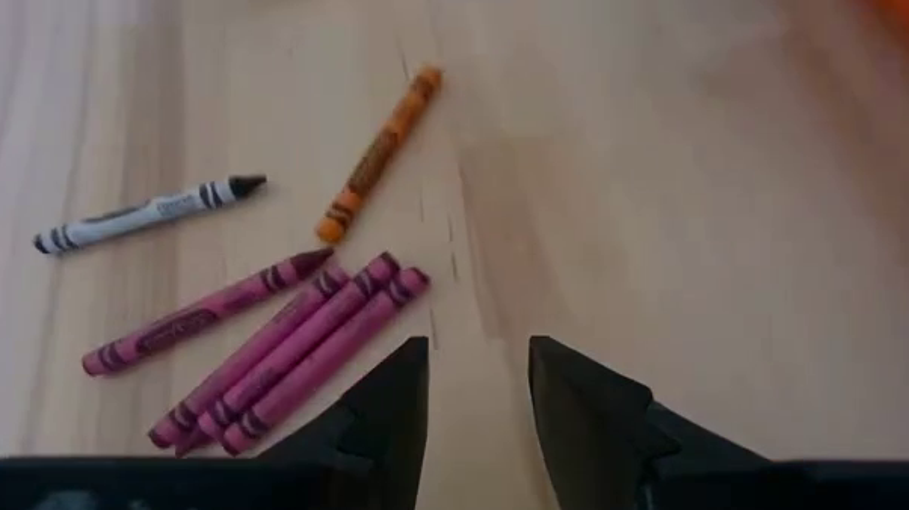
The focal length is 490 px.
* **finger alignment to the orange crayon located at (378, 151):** Left by 1.4 in, up by 1.4 in
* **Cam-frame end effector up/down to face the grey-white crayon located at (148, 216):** Up
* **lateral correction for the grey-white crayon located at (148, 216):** Left
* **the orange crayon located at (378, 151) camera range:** 7.2 in
